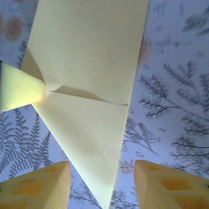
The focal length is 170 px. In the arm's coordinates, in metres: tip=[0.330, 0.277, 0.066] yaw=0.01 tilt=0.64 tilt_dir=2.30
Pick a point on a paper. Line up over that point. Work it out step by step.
Paper: at (86, 56)
Spot straight below the gripper: (130, 148)
Offset right in the image ≈ -0.038 m
Offset up in the image ≈ 0.082 m
Image right, in the arm's axes = (cos(yaw), sin(yaw)) = (cos(0.01), sin(0.01)) = (1.000, 0.010)
Image up, in the arm's axes = (-sin(yaw), cos(yaw)) = (-0.010, 1.000)
Move = offset right · image right + offset up · image up = -0.038 · (1.000, 0.010) + 0.082 · (-0.010, 1.000) = (-0.039, 0.082) m
Target = tip + move = (0.330, 0.277) + (-0.039, 0.082) = (0.291, 0.359) m
Distance to move = √((-0.039)² + 0.082²) = 0.091 m
Lined up already (within 0.02 m)? 0.091 ≥ 0.02, so no
